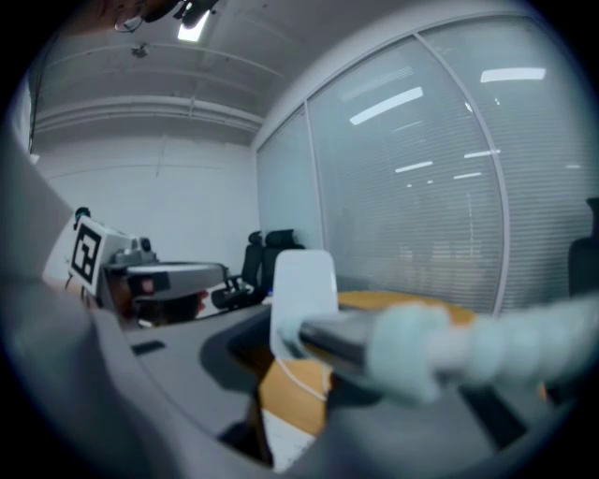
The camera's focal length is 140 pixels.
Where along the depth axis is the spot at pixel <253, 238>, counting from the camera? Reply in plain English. About 1.75 meters from the camera.
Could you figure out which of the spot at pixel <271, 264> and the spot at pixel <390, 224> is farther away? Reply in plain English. The spot at pixel <271, 264> is the farther one.
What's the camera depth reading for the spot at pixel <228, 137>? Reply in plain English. Somewhere near 1.75 meters.
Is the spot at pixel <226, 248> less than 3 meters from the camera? yep
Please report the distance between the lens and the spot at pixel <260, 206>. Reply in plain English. Its depth is about 1.82 meters.
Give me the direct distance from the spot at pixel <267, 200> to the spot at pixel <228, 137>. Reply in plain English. It's about 1.28 meters.
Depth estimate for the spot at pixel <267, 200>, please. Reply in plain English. The depth is 1.67 meters.
